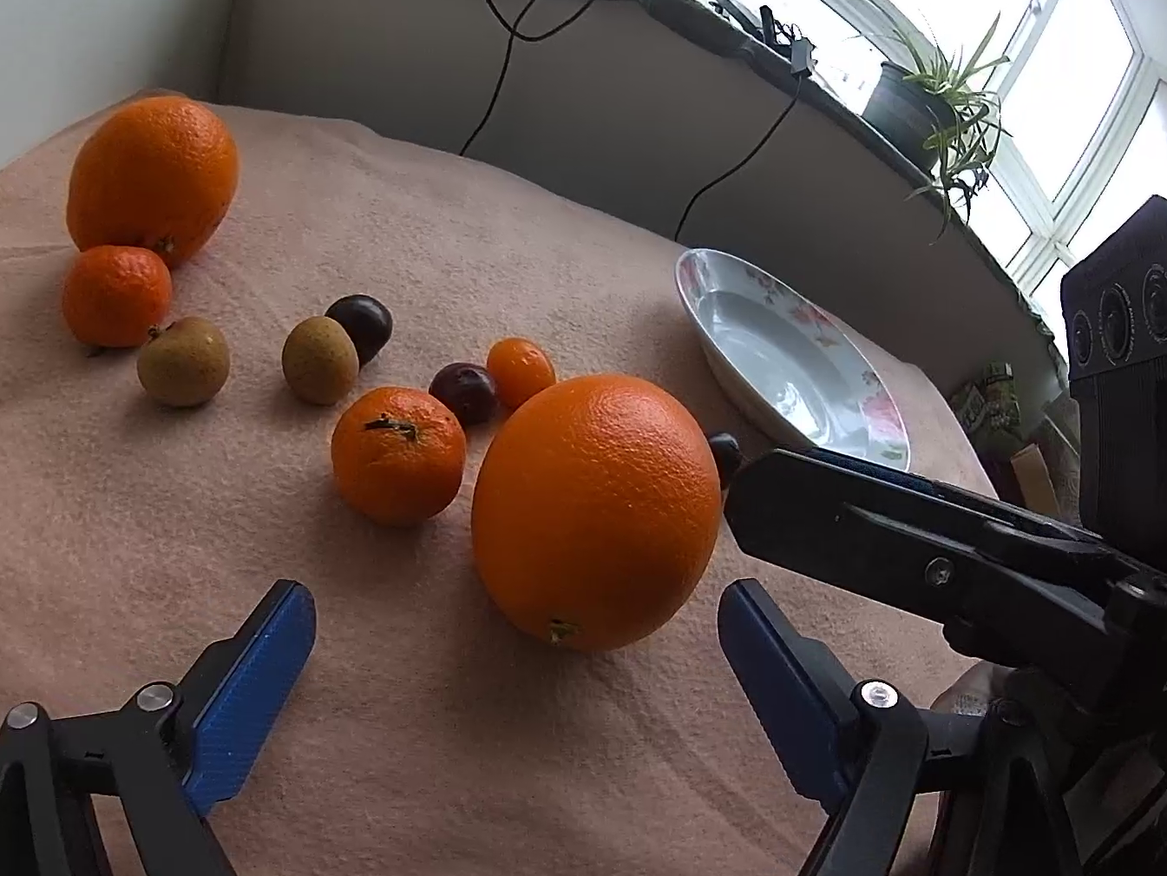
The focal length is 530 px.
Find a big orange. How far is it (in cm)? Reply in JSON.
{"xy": [598, 510], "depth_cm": 10.7}
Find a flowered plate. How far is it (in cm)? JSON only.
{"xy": [789, 354], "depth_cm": 31.6}
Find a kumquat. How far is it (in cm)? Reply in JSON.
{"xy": [521, 369], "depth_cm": 18.9}
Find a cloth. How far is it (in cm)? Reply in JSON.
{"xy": [95, 554], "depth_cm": 10.3}
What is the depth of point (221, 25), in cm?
32.5
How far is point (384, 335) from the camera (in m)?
0.18
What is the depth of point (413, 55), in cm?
38.0
